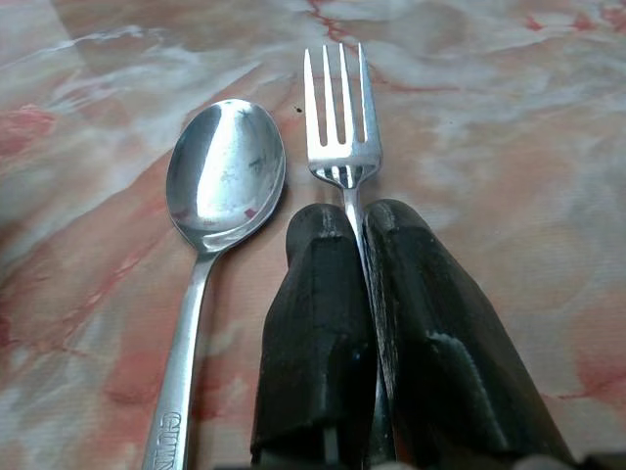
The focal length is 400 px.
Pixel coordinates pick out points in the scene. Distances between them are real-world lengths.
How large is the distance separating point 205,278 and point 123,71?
0.16 m

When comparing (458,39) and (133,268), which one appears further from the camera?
(458,39)

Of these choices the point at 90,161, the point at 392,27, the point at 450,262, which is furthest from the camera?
the point at 392,27

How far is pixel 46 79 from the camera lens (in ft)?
0.70

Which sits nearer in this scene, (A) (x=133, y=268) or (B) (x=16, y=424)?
(B) (x=16, y=424)

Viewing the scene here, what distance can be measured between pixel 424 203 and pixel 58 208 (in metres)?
0.13

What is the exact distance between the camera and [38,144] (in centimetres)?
17.1

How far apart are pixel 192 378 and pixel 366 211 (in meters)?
0.06

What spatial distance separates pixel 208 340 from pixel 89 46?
227 mm

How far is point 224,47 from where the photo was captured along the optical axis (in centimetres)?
21.4

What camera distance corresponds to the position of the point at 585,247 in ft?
0.35

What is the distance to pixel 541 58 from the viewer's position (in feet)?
0.56

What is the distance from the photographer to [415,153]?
0.448 ft

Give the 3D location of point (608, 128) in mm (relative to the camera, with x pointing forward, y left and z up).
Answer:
(136, -101, 35)

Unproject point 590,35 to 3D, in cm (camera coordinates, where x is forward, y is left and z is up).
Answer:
(17.9, -12.4, 8.7)

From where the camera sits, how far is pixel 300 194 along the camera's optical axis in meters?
0.13

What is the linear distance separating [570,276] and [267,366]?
81 mm

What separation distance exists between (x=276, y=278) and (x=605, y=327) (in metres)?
0.08

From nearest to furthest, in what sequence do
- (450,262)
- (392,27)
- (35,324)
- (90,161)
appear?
(450,262)
(35,324)
(90,161)
(392,27)

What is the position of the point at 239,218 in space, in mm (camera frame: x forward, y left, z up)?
(111, 21, 3)

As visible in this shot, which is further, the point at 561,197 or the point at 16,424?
the point at 561,197

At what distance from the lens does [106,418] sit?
3.53 inches

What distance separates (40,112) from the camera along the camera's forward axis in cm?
19.1
